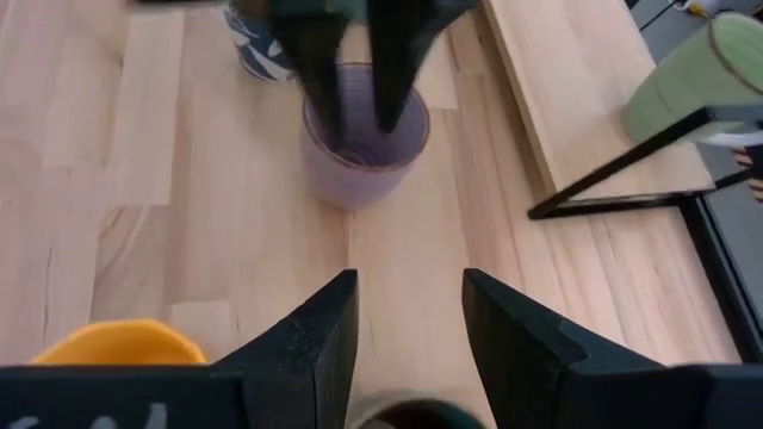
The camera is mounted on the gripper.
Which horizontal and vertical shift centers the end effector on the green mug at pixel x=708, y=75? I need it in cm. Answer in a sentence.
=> In the plane perpendicular to the gripper's axis, the tool must move to align with the green mug at pixel x=708, y=75 by 25.2 cm right and 5.4 cm up.
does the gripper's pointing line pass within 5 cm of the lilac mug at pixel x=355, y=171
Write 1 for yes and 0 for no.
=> 1
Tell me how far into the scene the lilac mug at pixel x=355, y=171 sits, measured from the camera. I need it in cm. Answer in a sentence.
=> The lilac mug at pixel x=355, y=171 sits 24.6 cm from the camera.
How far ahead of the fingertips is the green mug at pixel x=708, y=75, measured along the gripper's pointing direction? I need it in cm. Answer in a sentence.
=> In the pointing direction, the distance still to close between the jaws and the green mug at pixel x=708, y=75 is 23.0 cm.
